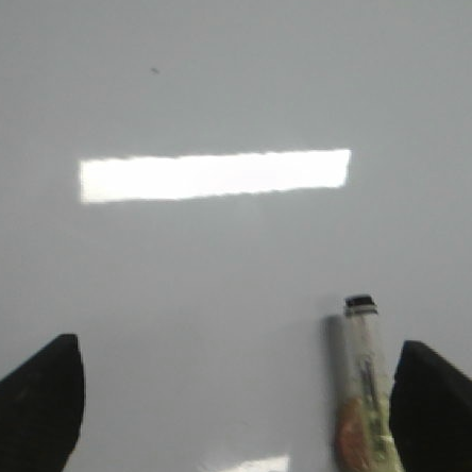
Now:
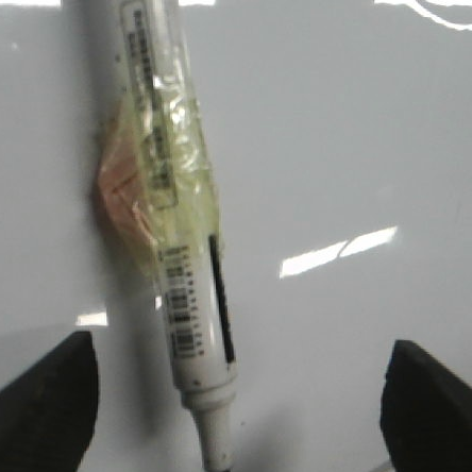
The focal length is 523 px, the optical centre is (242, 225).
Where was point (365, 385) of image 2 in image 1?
out of view
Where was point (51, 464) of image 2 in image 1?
on the gripper
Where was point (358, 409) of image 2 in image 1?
out of view
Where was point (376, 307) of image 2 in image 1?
out of view
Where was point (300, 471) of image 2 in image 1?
out of view
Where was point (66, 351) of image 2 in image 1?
on the gripper
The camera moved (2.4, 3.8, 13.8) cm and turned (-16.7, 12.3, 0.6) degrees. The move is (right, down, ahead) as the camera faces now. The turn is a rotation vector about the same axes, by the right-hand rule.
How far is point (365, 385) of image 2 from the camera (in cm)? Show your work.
Match in image 1: out of view, so can't triangulate
Depth by eye ≈ 17.3 cm
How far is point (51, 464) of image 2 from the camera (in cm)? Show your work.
Match in image 1: it moves with the camera, so can't triangulate
Depth by eye ≈ 8.9 cm
